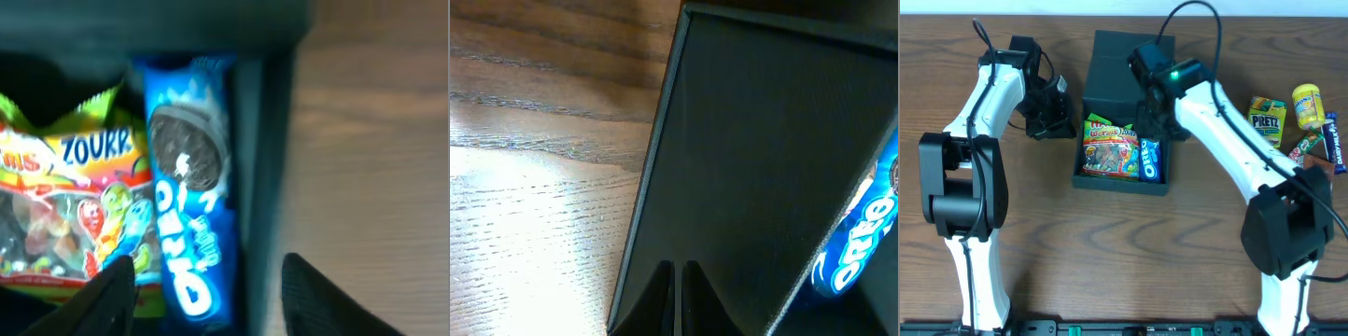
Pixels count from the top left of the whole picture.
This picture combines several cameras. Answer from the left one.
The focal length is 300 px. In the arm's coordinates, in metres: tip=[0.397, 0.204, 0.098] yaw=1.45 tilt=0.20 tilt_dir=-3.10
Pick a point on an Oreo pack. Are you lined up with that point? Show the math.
Oreo pack: pixel (187, 202)
Going straight down, the gripper lands at: (209, 204)
Error right in the image ≈ -0.011 m
Error up in the image ≈ 0.002 m
Image right, in the arm's axes = (cos(yaw), sin(yaw)) = (cos(1.45), sin(1.45)) = (0.121, 0.993)
Image up, in the arm's axes = (-sin(yaw), cos(yaw)) = (-0.993, 0.121)
Move = error right × image right + error up × image up = -0.011 × (0.121, 0.993) + 0.002 × (-0.993, 0.121) = (-0.003, -0.011) m
Goal = tip + move = (0.397, 0.204) + (-0.003, -0.011) = (0.394, 0.193) m
Distance to move = √((-0.003)² + (-0.011)²) = 0.011 m
Lined up (within 0.02 m)? 0.011 < 0.02, so yes
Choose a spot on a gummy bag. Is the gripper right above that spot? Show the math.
Gummy bag: pixel (48, 202)
Going straight down, the gripper lands at: (209, 204)
Error right in the image ≈ -0.087 m
Error up in the image ≈ 0.000 m
Image right, in the arm's axes = (cos(yaw), sin(yaw)) = (cos(1.45), sin(1.45)) = (0.121, 0.993)
Image up, in the arm's axes = (-sin(yaw), cos(yaw)) = (-0.993, 0.121)
Move = error right × image right + error up × image up = -0.087 × (0.121, 0.993) + 0.000 × (-0.993, 0.121) = (-0.011, -0.086) m
Goal = tip + move = (0.397, 0.204) + (-0.011, -0.086) = (0.386, 0.118) m
Distance to move = √((-0.011)² + (-0.086)²) = 0.087 m
Lined up (within 0.02 m)? 0.087 ≥ 0.02, so no
